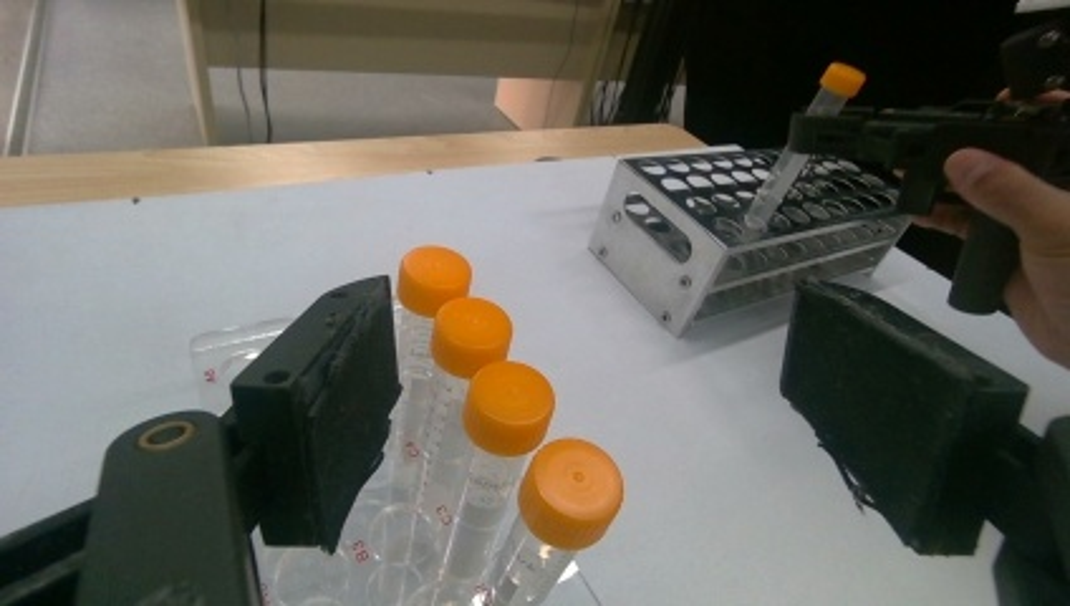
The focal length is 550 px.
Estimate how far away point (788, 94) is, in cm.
122.8
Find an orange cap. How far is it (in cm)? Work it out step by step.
Position in the image: (569, 498)
Edges: (547, 540), (595, 446)
Size in the image = sqrt((595 - 547)^2 + (540 - 446)^2) = 106 px
Physical size: about 2.2 cm
Depth = focal length * physical size / size in the image = 550 * 2.2 / 106 = 11.4 cm
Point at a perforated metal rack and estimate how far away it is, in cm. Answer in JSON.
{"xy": [700, 266], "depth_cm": 32.3}
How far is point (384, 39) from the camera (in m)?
1.462
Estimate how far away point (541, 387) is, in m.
0.131
